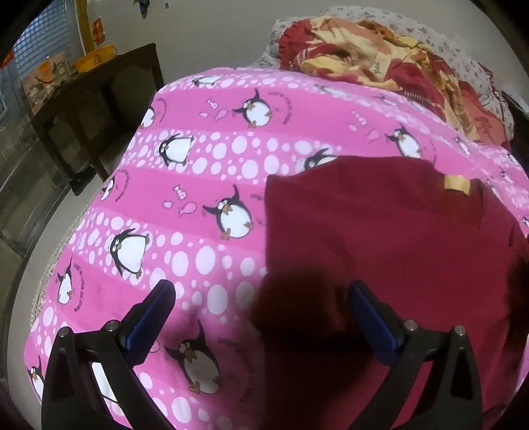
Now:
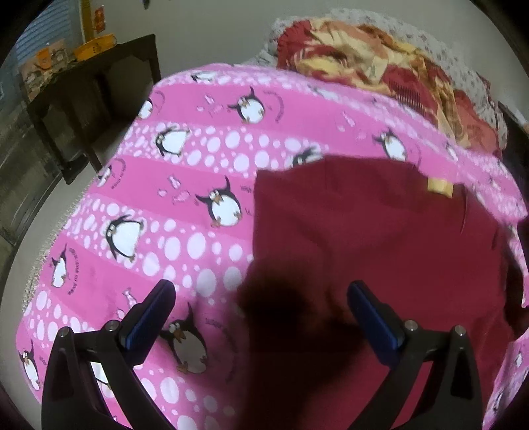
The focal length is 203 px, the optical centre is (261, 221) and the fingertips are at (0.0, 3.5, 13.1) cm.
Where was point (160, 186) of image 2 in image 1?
[166, 197]
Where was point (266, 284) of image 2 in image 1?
[282, 299]
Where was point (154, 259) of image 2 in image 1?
[161, 274]
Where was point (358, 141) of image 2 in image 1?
[371, 140]
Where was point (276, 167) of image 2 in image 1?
[286, 172]
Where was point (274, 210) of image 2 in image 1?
[287, 218]
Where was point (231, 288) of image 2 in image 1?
[244, 304]
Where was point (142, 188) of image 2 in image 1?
[147, 199]
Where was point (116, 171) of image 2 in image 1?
[119, 183]
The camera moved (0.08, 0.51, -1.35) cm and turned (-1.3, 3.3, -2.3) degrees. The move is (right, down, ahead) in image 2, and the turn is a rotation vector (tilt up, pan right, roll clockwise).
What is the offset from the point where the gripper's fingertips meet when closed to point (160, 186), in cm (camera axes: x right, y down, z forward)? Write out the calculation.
Same point in image 1: (166, 197)
Lens distortion: too large to triangulate
Estimated depth ≈ 21.5 cm
Right of the camera ≈ -11.8 cm
Down from the camera ≈ -4.1 cm
From the fingertips = (right, down, depth) − fingertips = (-11.8, -4.1, 21.5) − (0.0, 3.5, 13.1) = (-11.8, -7.6, 8.4) cm
Between the fingers? no
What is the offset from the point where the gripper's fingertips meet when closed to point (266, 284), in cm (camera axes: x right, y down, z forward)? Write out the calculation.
Same point in image 1: (282, 299)
Lens distortion: too large to triangulate
Estimated depth ≈ 15.3 cm
Right of the camera ≈ 0.4 cm
Down from the camera ≈ 4.9 cm
From the fingertips = (right, down, depth) − fingertips = (0.4, 4.9, 15.3) − (0.0, 3.5, 13.1) = (0.4, 1.4, 2.2) cm
Between the fingers? no
